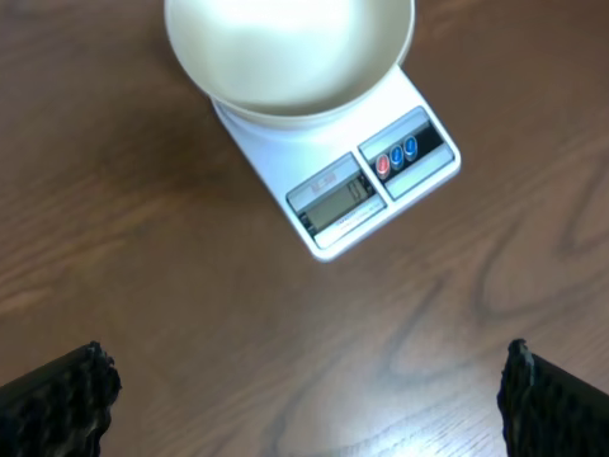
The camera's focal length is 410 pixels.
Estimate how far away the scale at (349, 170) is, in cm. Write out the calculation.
True span ≈ 15.1 cm
Edge pixels: (267, 186), (412, 86)
Apparent span = √((412 - 267)² + (186 - 86)²) = 176 px
Depth = focal length × true span / apparent span = 410 × 15.1 / 176 = 35.2 cm
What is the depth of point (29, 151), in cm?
36.3
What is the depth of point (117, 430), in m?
0.326
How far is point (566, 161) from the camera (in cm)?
36.4
